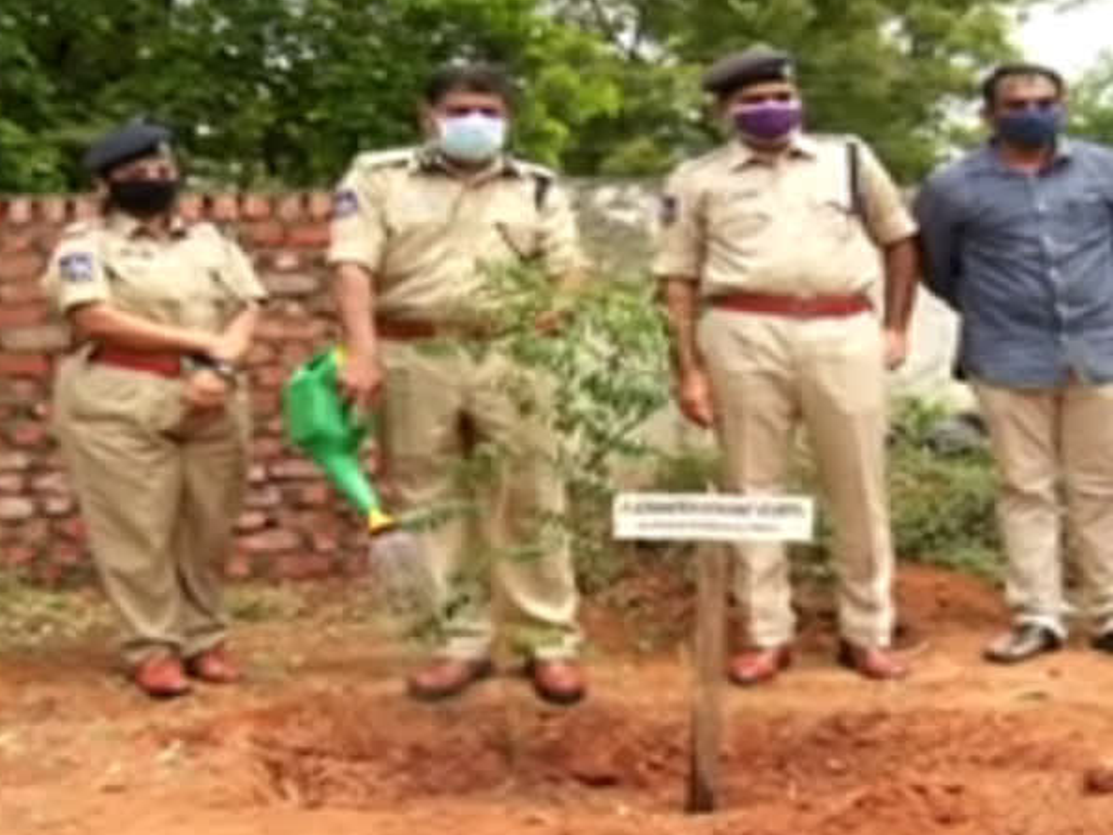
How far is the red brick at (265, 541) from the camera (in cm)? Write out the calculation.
Opposite edges: (236, 545), (301, 538)
Real span ~ 22.5 cm
Span in the image = sqrt((301 - 236)**2 + (545 - 538)**2) = 65 px
Focal length ~ 2300 px
Depth = focal length * real span / span in the image = 2300 * 22.5 / 65 = 796.2 cm
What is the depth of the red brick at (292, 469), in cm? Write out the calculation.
Opposite edges: (268, 473), (322, 471)
Real span ~ 18.4 cm
Span in the image = sqrt((322 - 268)**2 + (473 - 471)**2) = 54 px
Depth = focal length * real span / span in the image = 2300 * 18.4 / 54 = 783.7 cm
